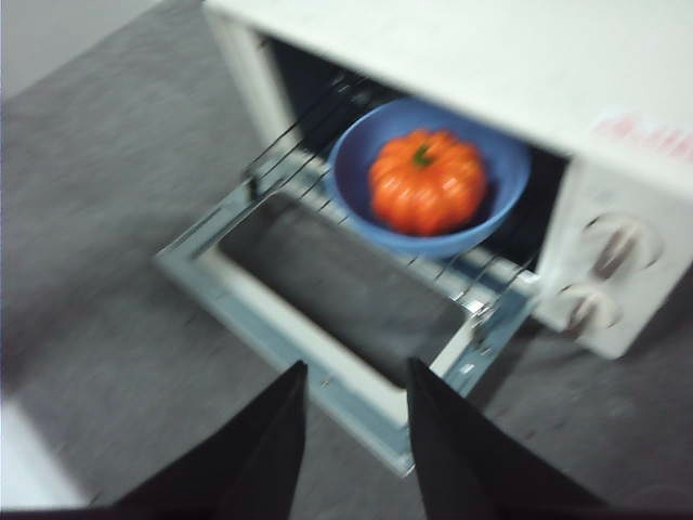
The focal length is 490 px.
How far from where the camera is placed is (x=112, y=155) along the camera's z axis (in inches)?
23.21

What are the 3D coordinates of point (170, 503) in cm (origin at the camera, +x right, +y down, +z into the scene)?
(-2.5, 3.4, 6.7)

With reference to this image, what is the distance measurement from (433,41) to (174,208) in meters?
0.34

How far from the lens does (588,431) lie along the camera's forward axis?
35.4cm

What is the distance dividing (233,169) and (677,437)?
1.561 ft

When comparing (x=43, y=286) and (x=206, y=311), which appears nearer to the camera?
(x=206, y=311)

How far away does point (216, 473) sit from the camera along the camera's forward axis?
0.242ft

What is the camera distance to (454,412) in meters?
0.09

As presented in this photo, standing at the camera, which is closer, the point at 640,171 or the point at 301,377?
the point at 301,377

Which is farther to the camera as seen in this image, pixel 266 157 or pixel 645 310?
pixel 266 157

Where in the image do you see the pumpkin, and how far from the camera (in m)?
(425, 180), 0.328 m

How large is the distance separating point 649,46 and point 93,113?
2.060 ft

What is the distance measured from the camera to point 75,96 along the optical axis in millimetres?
665

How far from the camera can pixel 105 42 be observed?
2.398ft

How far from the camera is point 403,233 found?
346 mm

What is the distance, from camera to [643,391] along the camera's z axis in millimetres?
364

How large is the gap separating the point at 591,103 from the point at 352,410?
240 mm

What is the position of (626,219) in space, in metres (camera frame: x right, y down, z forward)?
(0.136, -0.020, 0.247)
